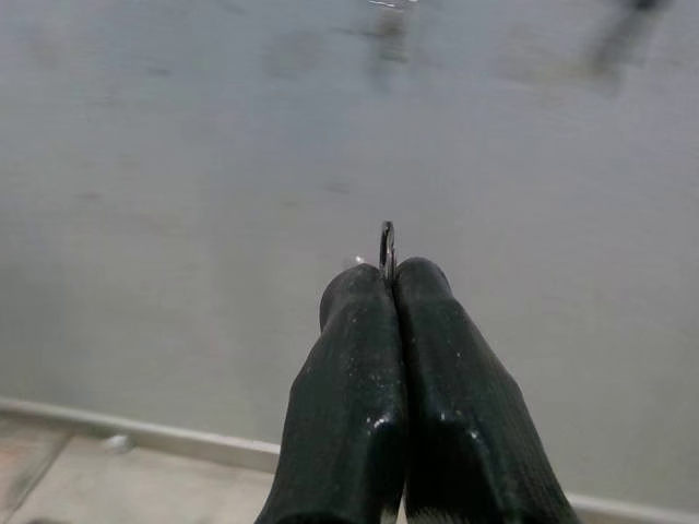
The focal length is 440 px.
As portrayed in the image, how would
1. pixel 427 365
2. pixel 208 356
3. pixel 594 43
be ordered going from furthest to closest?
pixel 208 356 → pixel 594 43 → pixel 427 365

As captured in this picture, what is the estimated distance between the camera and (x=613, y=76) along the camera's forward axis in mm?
483

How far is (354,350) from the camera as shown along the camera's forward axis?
6.4cm

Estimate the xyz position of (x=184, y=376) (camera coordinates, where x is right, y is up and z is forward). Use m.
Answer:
(-0.328, -0.243, 0.891)

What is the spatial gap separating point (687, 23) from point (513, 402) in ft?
1.84

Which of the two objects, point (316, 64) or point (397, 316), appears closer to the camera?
point (397, 316)

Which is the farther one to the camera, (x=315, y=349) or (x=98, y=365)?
(x=98, y=365)

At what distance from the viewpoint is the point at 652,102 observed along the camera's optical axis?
0.49m

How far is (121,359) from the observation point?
0.91m

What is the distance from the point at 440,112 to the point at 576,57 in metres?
0.15

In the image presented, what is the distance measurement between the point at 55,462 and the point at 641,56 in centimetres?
135.2

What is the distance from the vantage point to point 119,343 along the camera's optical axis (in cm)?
88.5

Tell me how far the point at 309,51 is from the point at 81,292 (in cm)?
64.4

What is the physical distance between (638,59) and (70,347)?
107.4 centimetres

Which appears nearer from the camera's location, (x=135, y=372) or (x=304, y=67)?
(x=304, y=67)

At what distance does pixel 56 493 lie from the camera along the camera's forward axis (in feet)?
3.20

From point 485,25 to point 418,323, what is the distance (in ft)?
1.66

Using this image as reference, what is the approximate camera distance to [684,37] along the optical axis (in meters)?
0.45

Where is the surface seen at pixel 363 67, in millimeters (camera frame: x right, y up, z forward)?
(19, 227, 532)

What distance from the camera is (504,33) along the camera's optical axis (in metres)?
0.48

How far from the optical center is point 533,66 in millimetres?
493

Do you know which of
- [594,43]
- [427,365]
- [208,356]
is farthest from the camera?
[208,356]

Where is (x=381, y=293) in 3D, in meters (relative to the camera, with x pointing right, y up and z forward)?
(0.006, -0.007, 0.080)
